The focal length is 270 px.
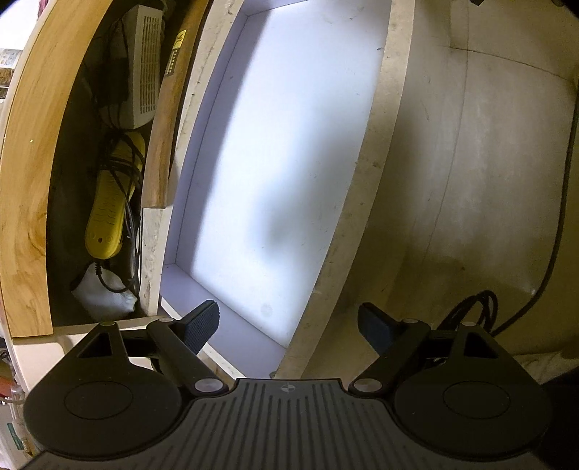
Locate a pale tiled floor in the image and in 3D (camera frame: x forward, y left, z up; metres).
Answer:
(469, 180), at (0.234, -0.194, 0.067)

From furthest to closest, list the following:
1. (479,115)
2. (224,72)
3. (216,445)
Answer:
(224,72) → (479,115) → (216,445)

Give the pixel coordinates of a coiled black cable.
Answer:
(466, 307)

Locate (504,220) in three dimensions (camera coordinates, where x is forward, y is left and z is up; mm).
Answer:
(211, -225, 24)

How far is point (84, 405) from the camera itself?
0.136ft

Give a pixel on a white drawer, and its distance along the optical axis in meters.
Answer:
(366, 173), 0.120 meters

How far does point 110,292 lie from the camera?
0.26m

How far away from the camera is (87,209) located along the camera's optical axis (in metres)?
0.25

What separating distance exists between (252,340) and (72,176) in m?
0.29

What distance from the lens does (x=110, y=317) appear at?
0.25 m

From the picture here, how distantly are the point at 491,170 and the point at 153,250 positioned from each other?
36.4 centimetres

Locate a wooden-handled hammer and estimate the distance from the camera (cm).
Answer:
(165,119), 21.2 cm

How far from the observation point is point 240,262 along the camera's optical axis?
0.29 metres

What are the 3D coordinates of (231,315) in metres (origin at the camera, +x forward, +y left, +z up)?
(0.289, 0.063, -0.080)

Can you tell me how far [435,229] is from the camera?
260 millimetres

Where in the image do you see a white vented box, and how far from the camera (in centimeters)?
(144,68), 21.8 centimeters

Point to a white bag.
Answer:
(104, 300)

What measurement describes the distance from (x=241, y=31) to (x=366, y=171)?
349 millimetres

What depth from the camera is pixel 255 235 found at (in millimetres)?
279

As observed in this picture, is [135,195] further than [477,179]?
Yes

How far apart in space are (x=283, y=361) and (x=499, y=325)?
0.24 m

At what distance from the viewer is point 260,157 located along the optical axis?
27.5 cm

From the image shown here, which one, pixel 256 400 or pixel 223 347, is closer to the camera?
pixel 256 400
